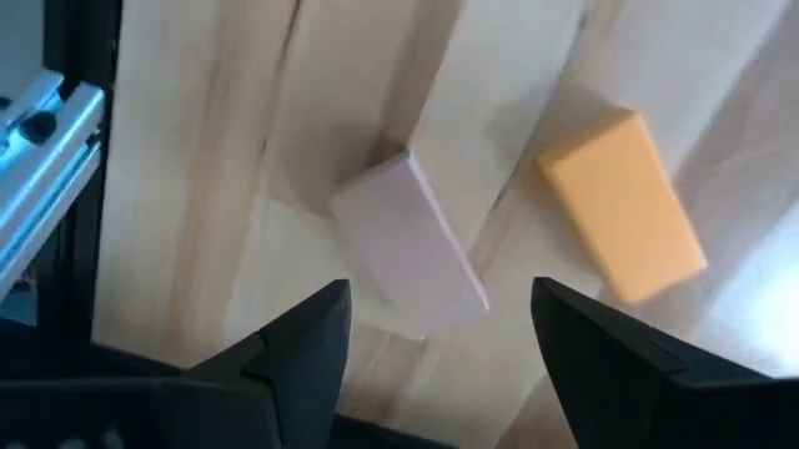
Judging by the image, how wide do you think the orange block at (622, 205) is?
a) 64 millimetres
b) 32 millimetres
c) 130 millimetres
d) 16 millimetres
b) 32 millimetres
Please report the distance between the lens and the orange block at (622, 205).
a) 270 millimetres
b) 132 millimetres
b) 132 millimetres
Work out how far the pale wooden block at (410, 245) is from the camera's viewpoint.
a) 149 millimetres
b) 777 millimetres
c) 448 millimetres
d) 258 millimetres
a) 149 millimetres
